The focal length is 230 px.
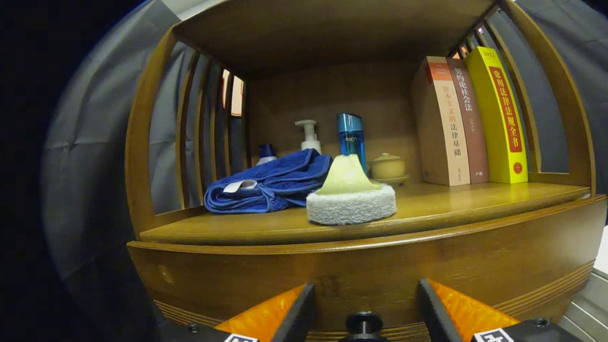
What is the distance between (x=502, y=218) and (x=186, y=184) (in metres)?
0.44

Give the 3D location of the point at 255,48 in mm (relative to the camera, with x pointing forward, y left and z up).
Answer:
(458, 138, 335)

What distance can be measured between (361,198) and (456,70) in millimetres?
367

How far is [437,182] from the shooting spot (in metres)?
0.38

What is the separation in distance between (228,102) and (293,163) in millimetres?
300

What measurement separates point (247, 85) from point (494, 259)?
0.70 m

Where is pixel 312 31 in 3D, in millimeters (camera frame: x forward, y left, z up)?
(410, 8, 354)

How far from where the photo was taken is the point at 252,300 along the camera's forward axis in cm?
15.2

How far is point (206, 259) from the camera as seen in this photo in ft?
0.54

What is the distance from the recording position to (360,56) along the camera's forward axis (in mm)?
528

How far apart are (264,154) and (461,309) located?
1.777ft

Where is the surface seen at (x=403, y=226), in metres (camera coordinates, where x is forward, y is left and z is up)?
(0.159, -0.077, -0.050)

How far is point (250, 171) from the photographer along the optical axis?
1.213ft

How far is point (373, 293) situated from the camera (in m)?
0.13

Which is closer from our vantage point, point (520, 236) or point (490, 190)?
point (520, 236)

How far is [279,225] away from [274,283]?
70 mm

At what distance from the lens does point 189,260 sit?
171 mm

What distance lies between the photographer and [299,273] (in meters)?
0.14

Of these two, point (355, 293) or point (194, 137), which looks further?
point (194, 137)

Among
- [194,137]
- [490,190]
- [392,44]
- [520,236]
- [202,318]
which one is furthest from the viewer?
[392,44]

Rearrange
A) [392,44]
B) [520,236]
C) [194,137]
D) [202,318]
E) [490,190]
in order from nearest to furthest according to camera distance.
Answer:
[520,236] → [202,318] → [490,190] → [194,137] → [392,44]

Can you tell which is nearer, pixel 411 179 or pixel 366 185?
pixel 366 185

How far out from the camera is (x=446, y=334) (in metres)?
0.06
